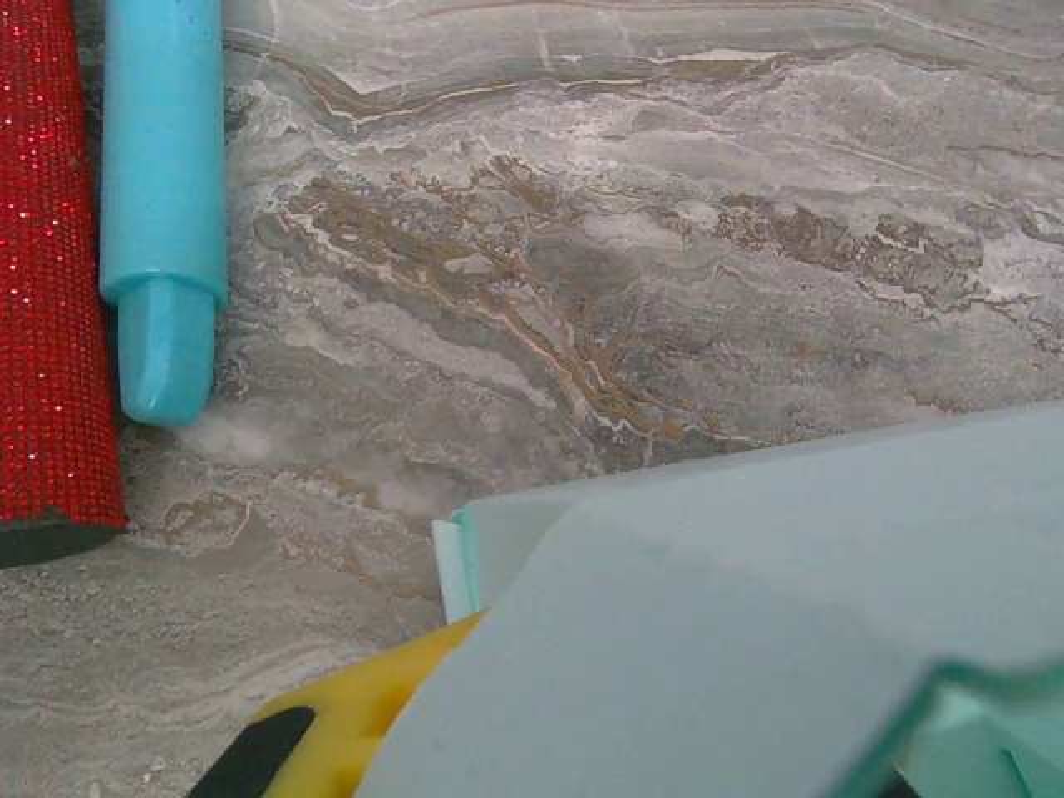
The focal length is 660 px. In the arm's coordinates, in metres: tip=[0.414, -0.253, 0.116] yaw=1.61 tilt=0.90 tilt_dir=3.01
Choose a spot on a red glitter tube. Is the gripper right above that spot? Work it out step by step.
Red glitter tube: at (60, 486)
Where the gripper would land: (475, 673)
Gap right in the picture ≈ -0.100 m
Gap up in the picture ≈ 0.037 m
Picture right, in the arm's axes = (cos(yaw), sin(yaw)) = (cos(1.61), sin(1.61)) = (-0.039, 0.999)
Picture up, in the arm's axes = (-sin(yaw), cos(yaw)) = (-0.999, -0.039)
Move = gap right × picture right + gap up × picture up = -0.100 × (-0.039, 0.999) + 0.037 × (-0.999, -0.039) = (-0.033, -0.101) m
Target = tip + move = (0.414, -0.253) + (-0.033, -0.101) = (0.381, -0.354) m
Length of the move = √((-0.033)² + (-0.101)²) = 0.106 m
Lined up (within 0.02 m)? 0.106 ≥ 0.02, so no
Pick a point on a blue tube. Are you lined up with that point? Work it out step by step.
Blue tube: at (163, 83)
Where the gripper would land: (475, 673)
Gap right in the picture ≈ -0.105 m
Gap up in the picture ≈ 0.160 m
Picture right, in the arm's axes = (cos(yaw), sin(yaw)) = (cos(1.61), sin(1.61)) = (-0.039, 0.999)
Picture up, in the arm's axes = (-sin(yaw), cos(yaw)) = (-0.999, -0.039)
Move = gap right × picture right + gap up × picture up = -0.105 × (-0.039, 0.999) + 0.160 × (-0.999, -0.039) = (-0.156, -0.111) m
Target = tip + move = (0.414, -0.253) + (-0.156, -0.111) = (0.258, -0.364) m
Length of the move = √((-0.156)² + (-0.111)²) = 0.191 m
Lined up (within 0.02 m)? 0.191 ≥ 0.02, so no
